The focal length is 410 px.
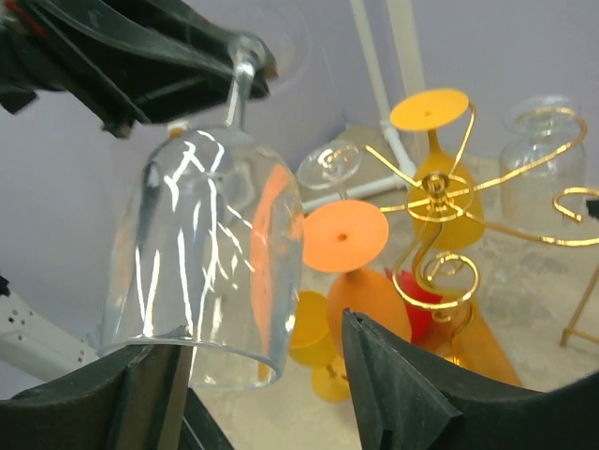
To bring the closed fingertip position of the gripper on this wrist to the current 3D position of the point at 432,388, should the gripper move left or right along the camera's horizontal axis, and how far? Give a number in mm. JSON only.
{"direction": "right", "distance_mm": 36}

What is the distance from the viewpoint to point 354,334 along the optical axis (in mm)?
134

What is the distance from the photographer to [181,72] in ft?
0.74

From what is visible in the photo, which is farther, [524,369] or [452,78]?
[452,78]

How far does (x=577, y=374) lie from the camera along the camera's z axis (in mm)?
514

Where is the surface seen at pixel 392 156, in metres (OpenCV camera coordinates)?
(0.204, -0.152, 0.917)

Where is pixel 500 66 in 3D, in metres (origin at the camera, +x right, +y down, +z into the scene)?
(0.328, -0.261, 0.687)

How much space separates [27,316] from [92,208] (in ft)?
1.07

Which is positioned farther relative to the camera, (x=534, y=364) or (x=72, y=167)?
(x=72, y=167)

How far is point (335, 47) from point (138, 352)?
37.02 inches

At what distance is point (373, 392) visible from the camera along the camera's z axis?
116 millimetres

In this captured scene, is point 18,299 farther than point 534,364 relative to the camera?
No

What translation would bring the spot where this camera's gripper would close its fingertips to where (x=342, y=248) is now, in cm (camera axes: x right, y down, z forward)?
(4.4, -0.9, 17.5)

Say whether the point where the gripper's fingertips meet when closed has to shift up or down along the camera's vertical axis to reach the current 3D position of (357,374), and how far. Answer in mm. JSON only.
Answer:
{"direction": "down", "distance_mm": 19}

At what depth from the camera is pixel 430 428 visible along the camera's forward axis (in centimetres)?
7.8

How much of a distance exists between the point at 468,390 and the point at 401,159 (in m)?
0.82

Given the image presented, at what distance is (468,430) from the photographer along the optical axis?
6.4 cm

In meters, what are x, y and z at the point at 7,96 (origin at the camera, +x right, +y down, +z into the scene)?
(-0.194, -0.086, 0.256)

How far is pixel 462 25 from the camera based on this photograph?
0.69 m

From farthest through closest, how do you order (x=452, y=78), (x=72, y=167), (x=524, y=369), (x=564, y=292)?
(x=452, y=78) → (x=72, y=167) → (x=564, y=292) → (x=524, y=369)

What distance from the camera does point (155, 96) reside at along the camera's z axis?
236mm

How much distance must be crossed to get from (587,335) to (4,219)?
35.37 inches

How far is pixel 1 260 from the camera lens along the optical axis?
2.232ft

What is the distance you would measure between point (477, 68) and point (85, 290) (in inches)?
33.42

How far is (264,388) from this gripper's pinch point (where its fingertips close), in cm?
54.1

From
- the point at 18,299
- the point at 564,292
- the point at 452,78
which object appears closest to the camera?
the point at 18,299

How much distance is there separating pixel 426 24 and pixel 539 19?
190mm
